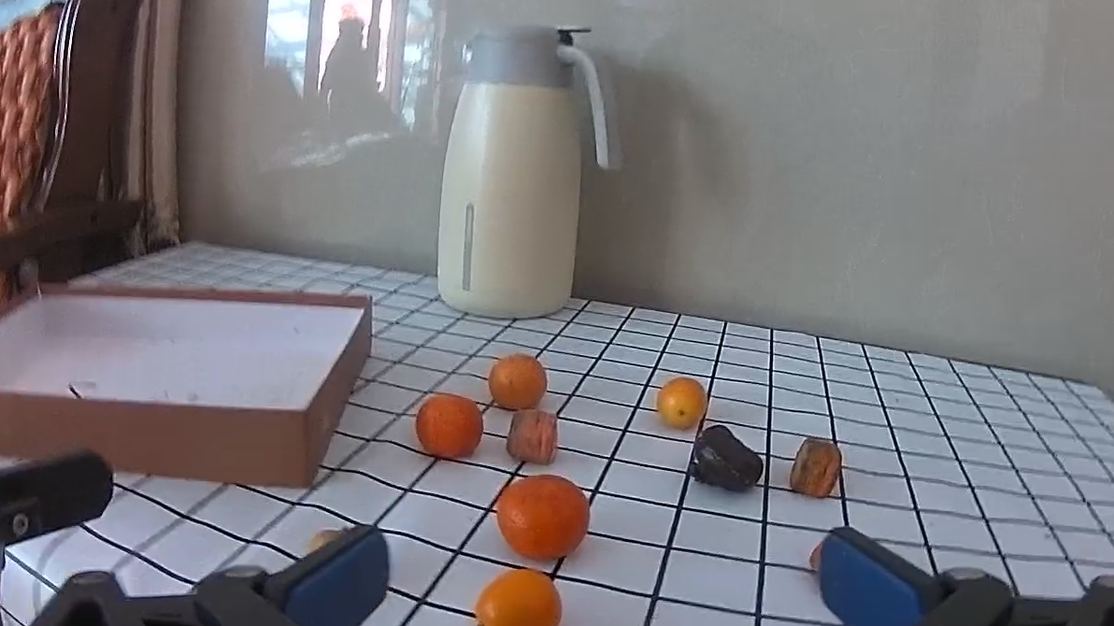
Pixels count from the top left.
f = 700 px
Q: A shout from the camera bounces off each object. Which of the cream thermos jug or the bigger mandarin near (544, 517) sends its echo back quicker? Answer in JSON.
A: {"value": "the bigger mandarin"}
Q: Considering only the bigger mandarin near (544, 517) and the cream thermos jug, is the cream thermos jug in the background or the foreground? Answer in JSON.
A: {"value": "the background"}
